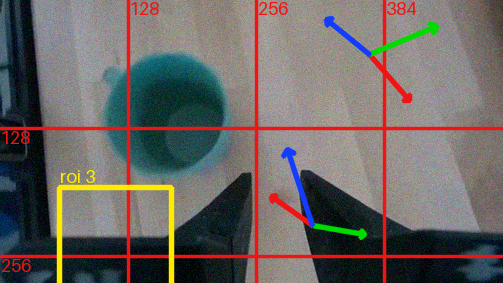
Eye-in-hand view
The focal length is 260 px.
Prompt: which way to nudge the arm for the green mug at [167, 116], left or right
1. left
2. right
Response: 1.

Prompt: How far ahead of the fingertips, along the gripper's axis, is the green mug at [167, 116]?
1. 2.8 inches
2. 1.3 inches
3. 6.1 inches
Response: 3.

